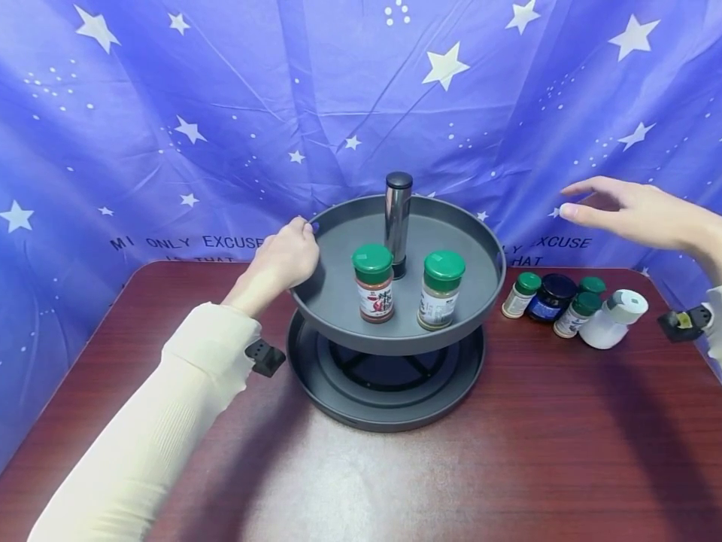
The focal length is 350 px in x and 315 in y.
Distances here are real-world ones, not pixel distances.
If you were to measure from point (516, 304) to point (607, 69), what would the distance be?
375 millimetres

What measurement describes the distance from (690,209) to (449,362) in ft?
1.192

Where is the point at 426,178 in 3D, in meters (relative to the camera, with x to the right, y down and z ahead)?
(0.094, -0.149, 0.503)

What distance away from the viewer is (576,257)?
2.139 ft

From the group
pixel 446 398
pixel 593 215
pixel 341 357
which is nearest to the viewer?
pixel 593 215

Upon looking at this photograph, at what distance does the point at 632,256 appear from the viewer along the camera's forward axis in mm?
652

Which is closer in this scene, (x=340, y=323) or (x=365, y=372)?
(x=340, y=323)

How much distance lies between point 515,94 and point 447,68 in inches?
3.63

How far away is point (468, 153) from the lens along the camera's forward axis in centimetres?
47.3

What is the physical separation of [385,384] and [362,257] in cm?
28.2

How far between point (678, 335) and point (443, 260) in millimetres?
228

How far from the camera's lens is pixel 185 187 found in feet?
1.925

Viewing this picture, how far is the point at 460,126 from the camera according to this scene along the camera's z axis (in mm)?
439

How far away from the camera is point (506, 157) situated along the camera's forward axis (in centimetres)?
50.8

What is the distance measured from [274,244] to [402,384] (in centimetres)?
29.7

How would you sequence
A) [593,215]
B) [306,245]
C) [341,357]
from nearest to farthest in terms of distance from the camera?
[593,215], [306,245], [341,357]

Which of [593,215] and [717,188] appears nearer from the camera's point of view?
[593,215]

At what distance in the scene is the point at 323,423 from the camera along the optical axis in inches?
19.44

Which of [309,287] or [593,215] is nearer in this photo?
[593,215]

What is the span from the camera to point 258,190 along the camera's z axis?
0.558m

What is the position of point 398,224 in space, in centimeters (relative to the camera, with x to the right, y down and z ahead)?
(3.8, -5.3, 36.0)

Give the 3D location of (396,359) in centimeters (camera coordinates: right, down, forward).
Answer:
(5.5, 15.4, 55.1)

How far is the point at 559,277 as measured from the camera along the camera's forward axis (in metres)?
0.547
